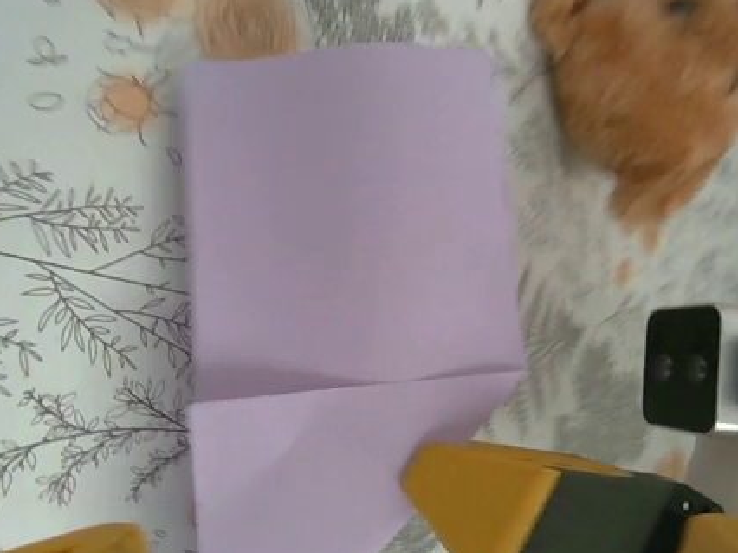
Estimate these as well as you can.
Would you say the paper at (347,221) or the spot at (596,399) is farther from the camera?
spot at (596,399)
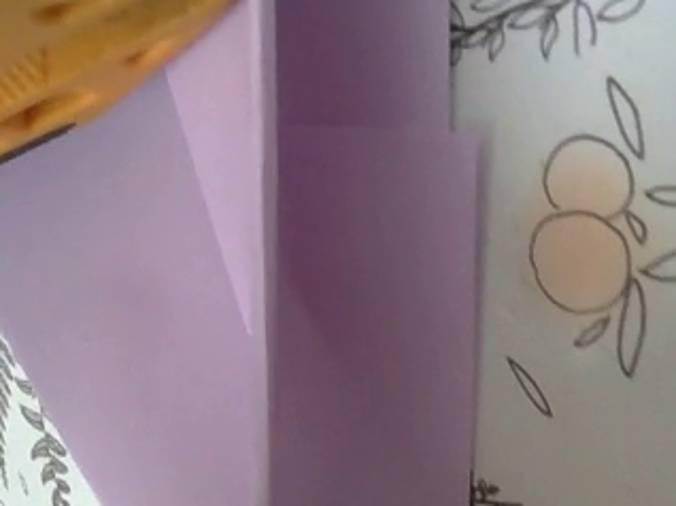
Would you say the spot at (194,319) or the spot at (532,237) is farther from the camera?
spot at (194,319)
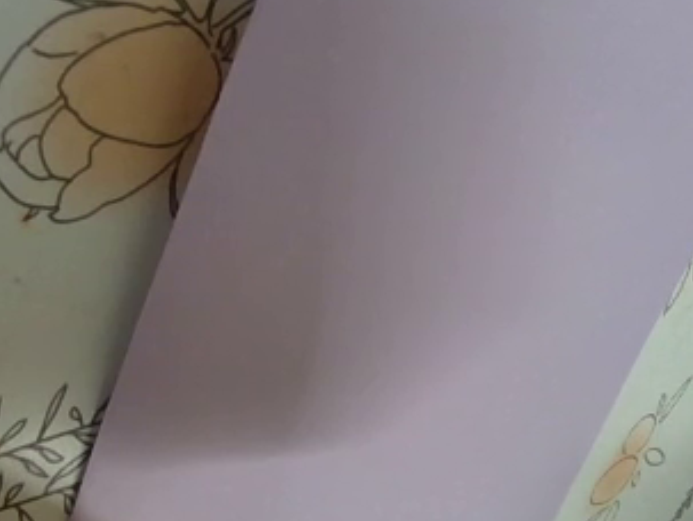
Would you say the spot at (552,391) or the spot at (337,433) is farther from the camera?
spot at (552,391)
